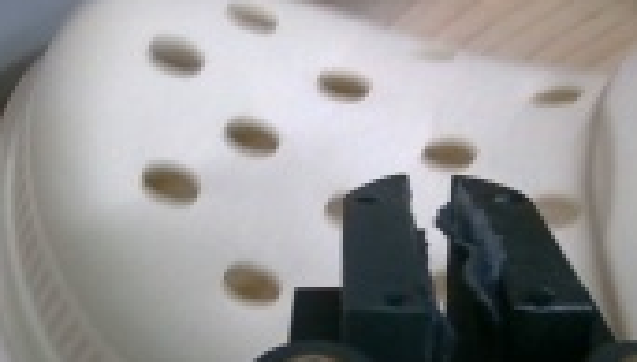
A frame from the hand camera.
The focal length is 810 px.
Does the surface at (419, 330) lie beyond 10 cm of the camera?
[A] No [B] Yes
[A]

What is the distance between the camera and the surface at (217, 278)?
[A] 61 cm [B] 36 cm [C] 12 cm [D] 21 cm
[C]

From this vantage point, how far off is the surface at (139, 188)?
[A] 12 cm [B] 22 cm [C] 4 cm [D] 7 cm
[A]

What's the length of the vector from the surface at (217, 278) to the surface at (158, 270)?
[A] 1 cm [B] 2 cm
[A]

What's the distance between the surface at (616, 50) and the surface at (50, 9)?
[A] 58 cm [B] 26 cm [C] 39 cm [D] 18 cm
[D]

